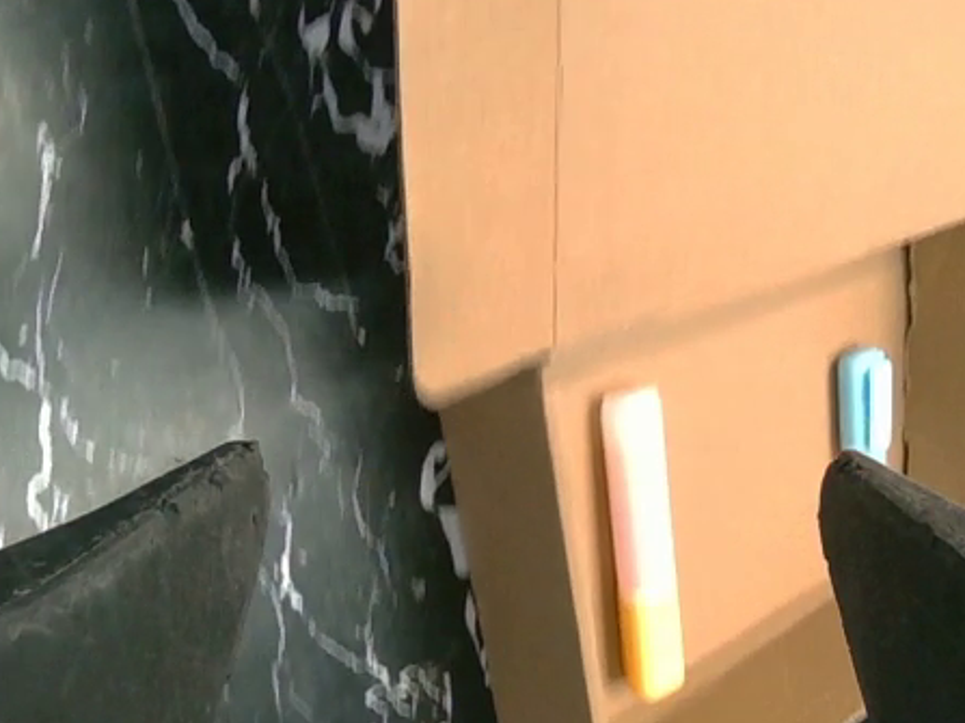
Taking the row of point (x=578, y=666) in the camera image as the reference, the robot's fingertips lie above it.
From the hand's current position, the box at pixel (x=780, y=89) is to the right.
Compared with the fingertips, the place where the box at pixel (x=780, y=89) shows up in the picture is higher.
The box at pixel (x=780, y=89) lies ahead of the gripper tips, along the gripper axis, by 12.5 cm.
